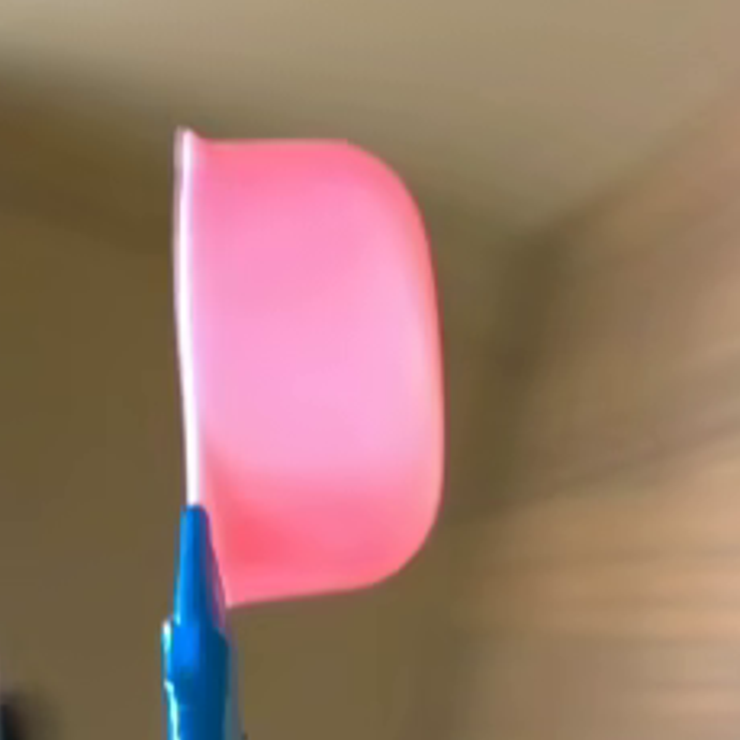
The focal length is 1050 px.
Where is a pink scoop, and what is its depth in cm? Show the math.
Position in the image: (313, 390)
Opposite edges: (295, 142), (325, 591)
Span in pixels = sqrt((325 - 295)^2 + (591 - 142)^2) = 450 px
Actual span: about 6.1 cm
Distance = focal length * actual span / span in pixels = 1050 * 6.1 / 450 = 14.2 cm
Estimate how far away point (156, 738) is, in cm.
87.0
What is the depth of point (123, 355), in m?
0.904
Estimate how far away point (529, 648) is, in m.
0.791
